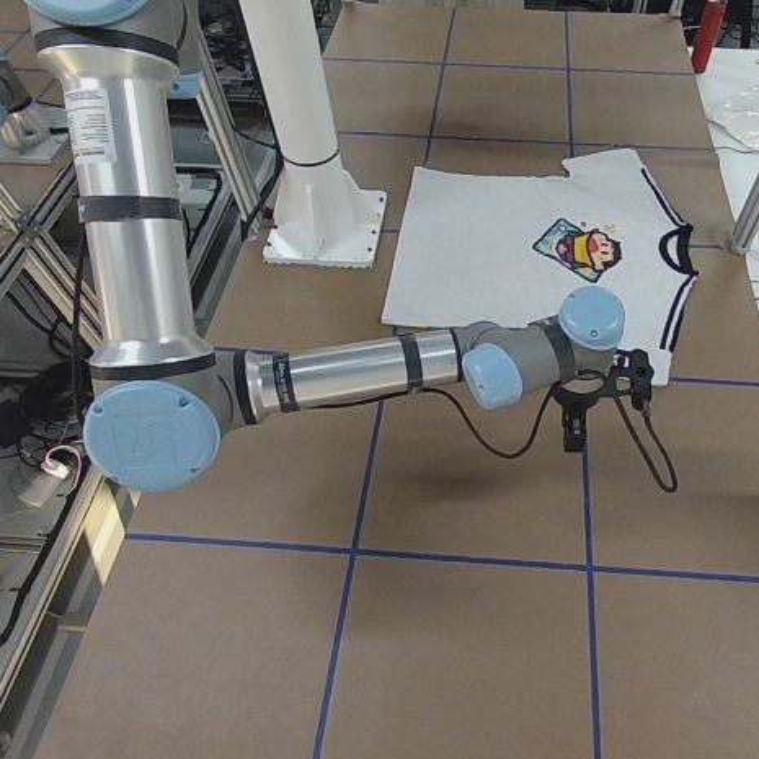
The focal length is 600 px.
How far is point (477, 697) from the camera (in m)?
0.895
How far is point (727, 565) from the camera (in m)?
1.009
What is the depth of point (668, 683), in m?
0.908
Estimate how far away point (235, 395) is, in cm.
72.9
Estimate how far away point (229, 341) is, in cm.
127.7
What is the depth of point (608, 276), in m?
1.395
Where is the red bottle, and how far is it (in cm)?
(709, 26), 199.6 cm
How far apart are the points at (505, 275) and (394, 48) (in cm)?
110.6
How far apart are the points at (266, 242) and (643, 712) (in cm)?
124.2
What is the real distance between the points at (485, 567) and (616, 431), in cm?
36.7
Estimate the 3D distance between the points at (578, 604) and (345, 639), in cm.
37.5
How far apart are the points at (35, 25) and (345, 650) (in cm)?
85.3
